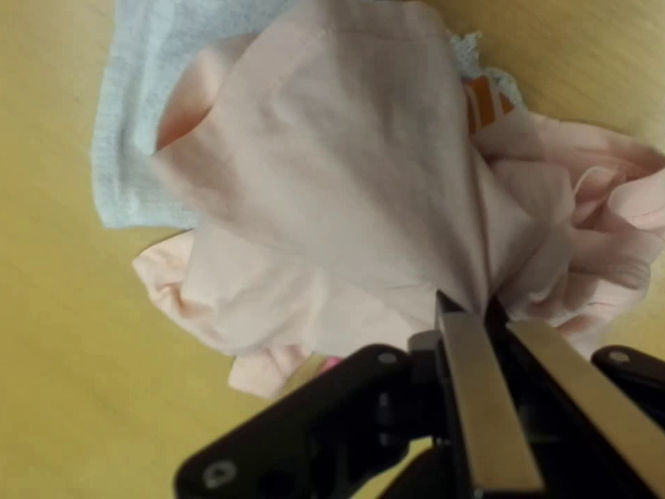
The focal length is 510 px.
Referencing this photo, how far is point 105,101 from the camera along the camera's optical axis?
325mm

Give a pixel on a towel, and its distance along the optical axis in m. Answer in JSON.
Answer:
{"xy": [134, 146], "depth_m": 0.329}

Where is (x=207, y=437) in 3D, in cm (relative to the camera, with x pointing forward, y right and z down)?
(44.5, -10.6, 16.1)

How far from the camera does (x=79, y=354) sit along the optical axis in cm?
45.8

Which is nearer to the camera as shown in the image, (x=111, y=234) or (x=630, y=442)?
(x=630, y=442)

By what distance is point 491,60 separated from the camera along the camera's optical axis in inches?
10.00

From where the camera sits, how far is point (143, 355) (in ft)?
1.42

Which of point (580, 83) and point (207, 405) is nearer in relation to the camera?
point (580, 83)

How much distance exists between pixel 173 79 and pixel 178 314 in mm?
154

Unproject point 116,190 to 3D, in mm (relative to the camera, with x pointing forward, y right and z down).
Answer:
(334, -136, -37)

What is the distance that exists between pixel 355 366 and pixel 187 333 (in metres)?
0.32

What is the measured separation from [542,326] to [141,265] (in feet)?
1.03

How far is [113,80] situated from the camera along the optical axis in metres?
0.32

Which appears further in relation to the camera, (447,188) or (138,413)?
(138,413)

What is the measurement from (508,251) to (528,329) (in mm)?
27

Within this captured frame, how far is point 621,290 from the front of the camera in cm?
21.9

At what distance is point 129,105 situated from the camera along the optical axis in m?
0.32

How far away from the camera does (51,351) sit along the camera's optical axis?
1.534ft
